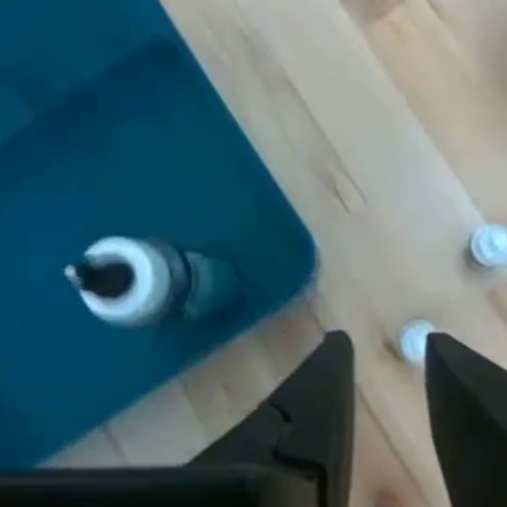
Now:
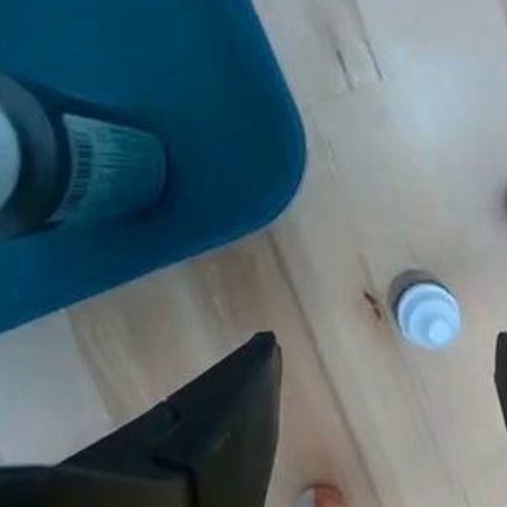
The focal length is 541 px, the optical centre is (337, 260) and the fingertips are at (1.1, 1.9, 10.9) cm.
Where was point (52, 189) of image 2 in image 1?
[183, 290]
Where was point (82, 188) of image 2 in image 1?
[196, 289]
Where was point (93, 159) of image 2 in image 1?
[200, 273]
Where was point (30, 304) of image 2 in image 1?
[170, 366]
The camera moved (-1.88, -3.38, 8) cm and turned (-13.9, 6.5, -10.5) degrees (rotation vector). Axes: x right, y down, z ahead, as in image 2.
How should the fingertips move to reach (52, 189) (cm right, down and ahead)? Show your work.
Match in image 1: (183, 290)
Lens distortion: small
Without the rotation = (183, 290) rotated by (13.9, -6.5, 10.5) degrees = (119, 120)
Disparity in y = 120 - 189 = -69 px
Pixels from centre = 120 - 260 = -140 px
Depth = (focal length * move down - pixels from centre * move ahead) / disparity = (541 * (-3.38) - (-140) * 8) / (-69) = (-1828.58 - (-1120)) / (-69) = -708.58 / (-69) = 10.3 cm
Right of the camera = (x - centre x) * depth / focal length = (52 - 337) * 10.3 / 541 = -5.4 cm
Down from the camera = (y - centre y) * depth / focal length = (189 - 260) * 10.3 / 541 = -1.4 cm
Offset = (right, down, depth) - fingertips = (-5.4, -1.4, 10.3) - (1.1, 1.9, 10.9) = (-6.5, -3.3, -0.6) cm
Between the fingers? no
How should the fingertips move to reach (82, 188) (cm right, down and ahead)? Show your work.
Match in image 1: (196, 289)
Lens distortion: small
Without the rotation = (196, 289) rotated by (13.9, -6.5, 10.5) degrees = (133, 122)
Disparity in y = 122 - 188 = -66 px
Pixels from centre = 122 - 260 = -138 px
Depth = (focal length * move down - pixels from centre * move ahead) / disparity = (541 * (-3.38) - (-138) * 8) / (-66) = (-1828.58 - (-1104)) / (-66) = -724.58 / (-66) = 11.0 cm
Right of the camera = (x - centre x) * depth / focal length = (82 - 337) * 11.0 / 541 = -5.2 cm
Down from the camera = (y - centre y) * depth / focal length = (188 - 260) * 11.0 / 541 = -1.5 cm
Offset = (right, down, depth) - fingertips = (-5.2, -1.5, 11.0) - (1.1, 1.9, 10.9) = (-6.3, -3.4, 0.1) cm
Between the fingers? no
